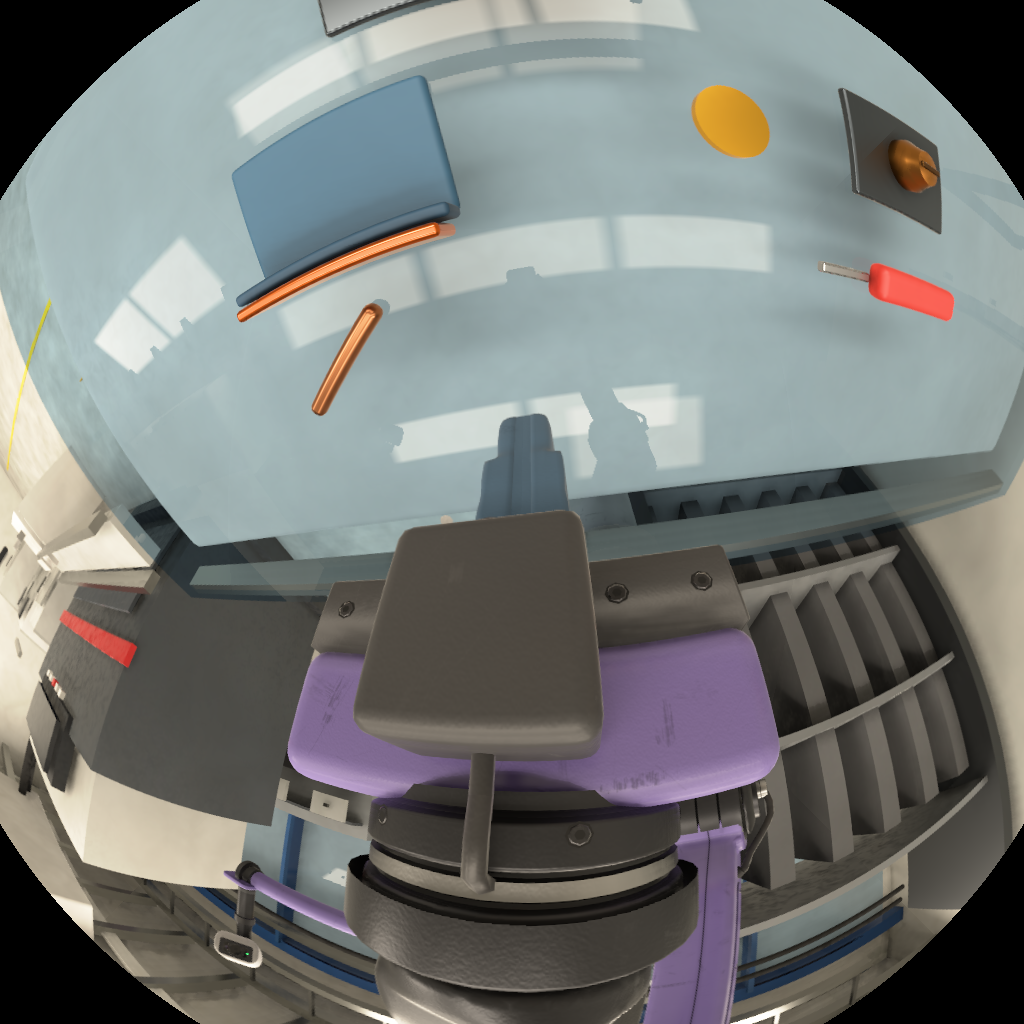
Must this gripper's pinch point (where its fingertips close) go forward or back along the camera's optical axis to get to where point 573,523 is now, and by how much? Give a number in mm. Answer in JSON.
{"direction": "back", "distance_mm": 101}

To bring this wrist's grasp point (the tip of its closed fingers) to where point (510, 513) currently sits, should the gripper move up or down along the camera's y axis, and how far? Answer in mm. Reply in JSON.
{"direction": "down", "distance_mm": 31}

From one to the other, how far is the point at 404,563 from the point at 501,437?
90 millimetres

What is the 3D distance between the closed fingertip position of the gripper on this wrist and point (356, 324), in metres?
0.14

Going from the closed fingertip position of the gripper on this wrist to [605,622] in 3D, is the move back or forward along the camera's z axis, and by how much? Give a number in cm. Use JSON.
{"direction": "back", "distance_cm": 9.2}

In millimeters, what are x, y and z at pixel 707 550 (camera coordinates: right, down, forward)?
(42, 8, 69)

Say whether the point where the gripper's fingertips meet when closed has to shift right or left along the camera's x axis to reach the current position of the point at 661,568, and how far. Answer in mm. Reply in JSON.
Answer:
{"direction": "right", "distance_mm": 23}

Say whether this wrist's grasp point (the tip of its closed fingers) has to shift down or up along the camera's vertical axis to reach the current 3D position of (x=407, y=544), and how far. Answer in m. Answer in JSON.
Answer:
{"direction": "down", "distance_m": 0.036}

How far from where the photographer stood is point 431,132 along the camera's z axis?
0.11 metres

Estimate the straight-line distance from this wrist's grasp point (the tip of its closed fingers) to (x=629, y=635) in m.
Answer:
0.11

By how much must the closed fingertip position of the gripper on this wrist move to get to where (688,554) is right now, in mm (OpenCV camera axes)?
(30, 39, -85)

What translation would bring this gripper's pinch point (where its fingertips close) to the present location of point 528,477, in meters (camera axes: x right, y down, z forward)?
(-0.002, 0.019, -0.040)

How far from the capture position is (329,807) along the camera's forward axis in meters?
1.90

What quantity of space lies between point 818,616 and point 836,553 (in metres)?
0.24

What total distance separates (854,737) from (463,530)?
3.617 ft

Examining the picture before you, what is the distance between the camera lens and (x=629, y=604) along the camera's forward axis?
65 mm

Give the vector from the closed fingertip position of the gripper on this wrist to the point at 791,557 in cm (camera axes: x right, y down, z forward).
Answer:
(85.7, 17.1, 72.5)

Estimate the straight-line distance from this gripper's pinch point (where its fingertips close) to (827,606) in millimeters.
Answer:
1055

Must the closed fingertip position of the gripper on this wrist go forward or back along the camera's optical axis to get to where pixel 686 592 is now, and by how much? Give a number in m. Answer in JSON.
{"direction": "back", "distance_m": 0.091}

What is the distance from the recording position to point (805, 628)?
78.8cm
